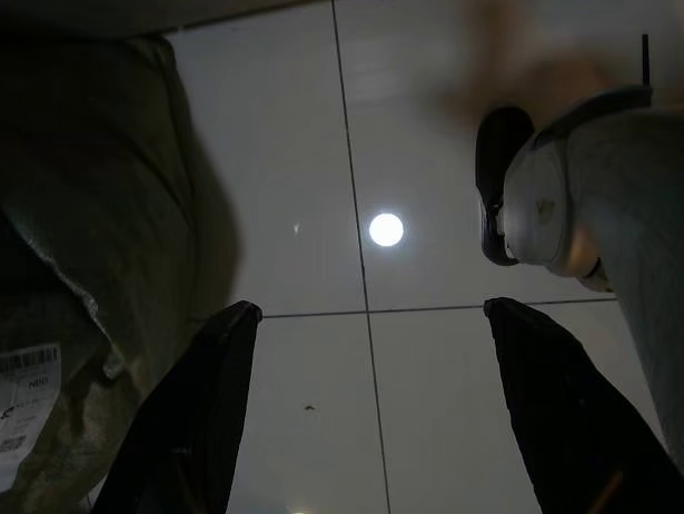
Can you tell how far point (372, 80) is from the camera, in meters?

0.584 m

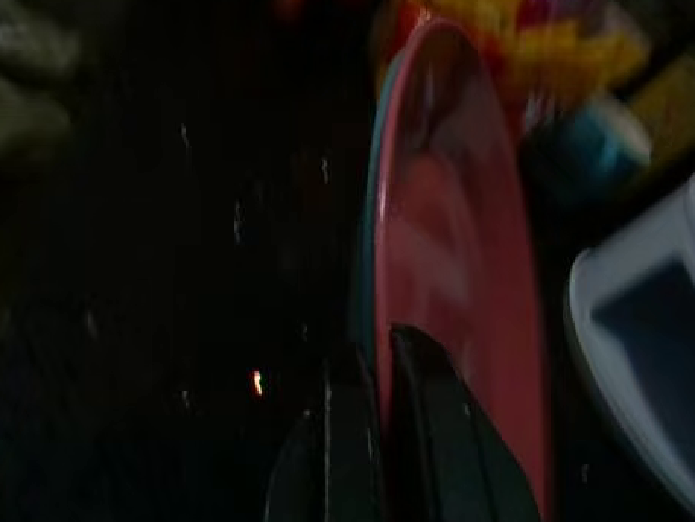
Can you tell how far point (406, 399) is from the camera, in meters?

0.086 m

